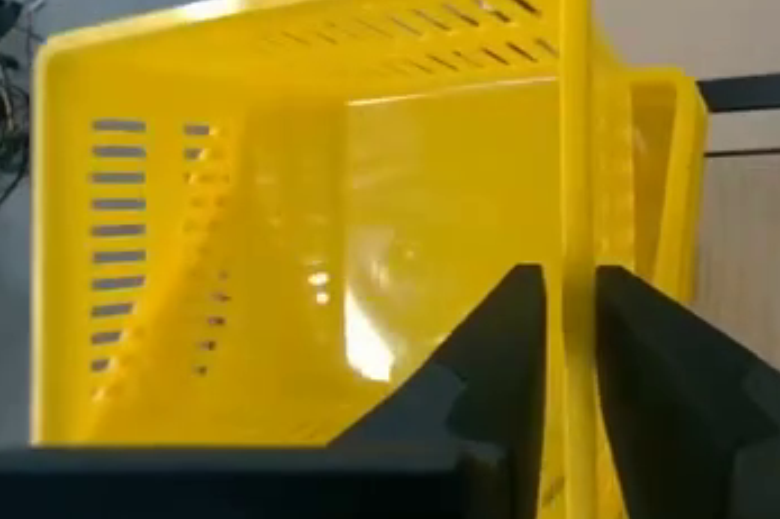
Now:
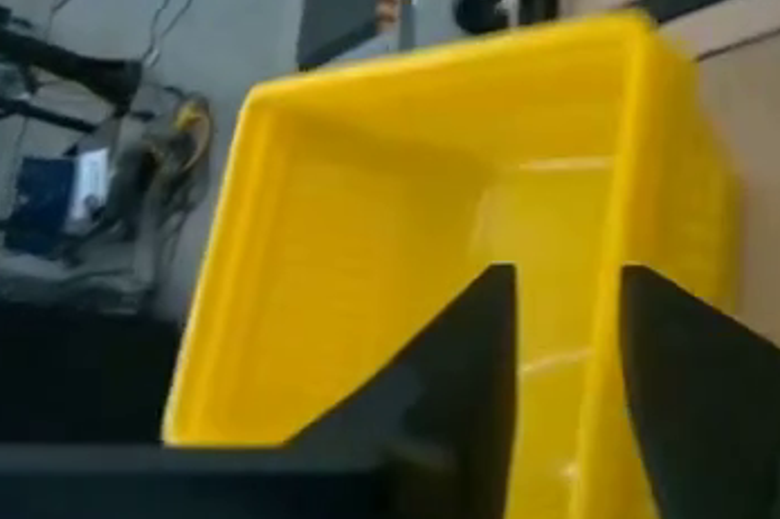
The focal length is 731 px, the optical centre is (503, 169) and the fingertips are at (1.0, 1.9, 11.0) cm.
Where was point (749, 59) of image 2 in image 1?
[753, 168]
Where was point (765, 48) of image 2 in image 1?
[769, 162]
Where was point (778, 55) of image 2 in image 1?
out of view
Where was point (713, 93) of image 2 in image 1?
[712, 189]
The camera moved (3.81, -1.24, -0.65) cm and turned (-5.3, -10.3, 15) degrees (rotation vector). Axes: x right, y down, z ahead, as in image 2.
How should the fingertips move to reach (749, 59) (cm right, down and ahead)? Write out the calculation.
Match in image 1: (753, 168)
Lens distortion: small
Without the rotation = (753, 168) rotated by (5.3, 10.3, -15) degrees = (894, 9)
Parallax in x = 894 - 749 = 145 px
Pixels from centre = 894 - 503 = 391 px
Depth = (focal length * move right - pixels from centre * move ahead) / parallax = (731 * 3.81 - 391 * (-0.65)) / 145 = (2785.11 - (-254.15)) / 145 = 3039.26 / 145 = 21.0 cm
Right of the camera = (x - centre x) * depth / focal length = (749 - 503) * 21.0 / 731 = 7.1 cm
Down from the camera = (y - centre y) * depth / focal length = (59 - 169) * 21.0 / 731 = -3.2 cm
Offset = (right, down, depth) - fingertips = (7.1, -3.2, 21.0) - (1.0, 1.9, 11.0) = (6.1, -5.1, 10.0) cm
If I closed now, would that point be between the fingertips? no
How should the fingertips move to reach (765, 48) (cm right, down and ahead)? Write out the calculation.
Match in image 1: (769, 162)
Lens distortion: small
Without the rotation = (769, 162) rotated by (5.3, 10.3, -15) degrees = (911, -3)
Parallax in x = 911 - 765 = 146 px
Pixels from centre = 911 - 503 = 408 px
Depth = (focal length * move right - pixels from centre * move ahead) / parallax = (731 * 3.81 - 408 * (-0.65)) / 146 = (2785.11 - (-265.2)) / 146 = 3050.31 / 146 = 20.9 cm
Right of the camera = (x - centre x) * depth / focal length = (765 - 503) * 20.9 / 731 = 7.5 cm
Down from the camera = (y - centre y) * depth / focal length = (48 - 169) * 20.9 / 731 = -3.5 cm
Offset = (right, down, depth) - fingertips = (7.5, -3.5, 20.9) - (1.0, 1.9, 11.0) = (6.5, -5.4, 9.9) cm
If I closed now, would that point be between the fingertips? no
